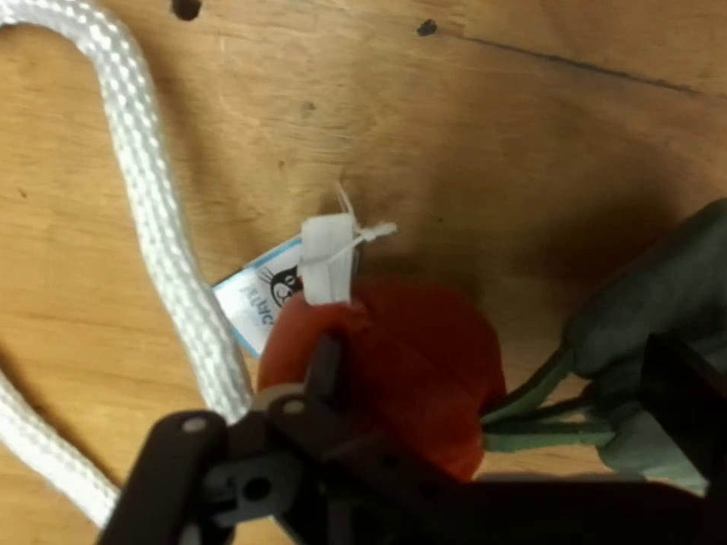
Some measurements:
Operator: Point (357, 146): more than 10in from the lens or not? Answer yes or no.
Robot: no
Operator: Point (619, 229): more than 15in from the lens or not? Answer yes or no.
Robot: no
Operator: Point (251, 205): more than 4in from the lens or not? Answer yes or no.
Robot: yes
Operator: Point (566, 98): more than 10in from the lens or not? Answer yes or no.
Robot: no
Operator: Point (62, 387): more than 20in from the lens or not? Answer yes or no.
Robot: no
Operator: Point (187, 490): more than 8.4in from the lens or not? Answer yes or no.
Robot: no
